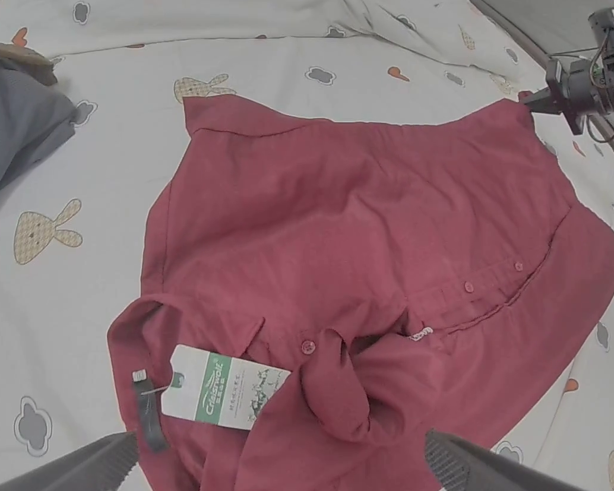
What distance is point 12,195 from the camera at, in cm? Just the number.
25.4

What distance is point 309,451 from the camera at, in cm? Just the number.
19.2

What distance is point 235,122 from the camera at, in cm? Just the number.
24.5

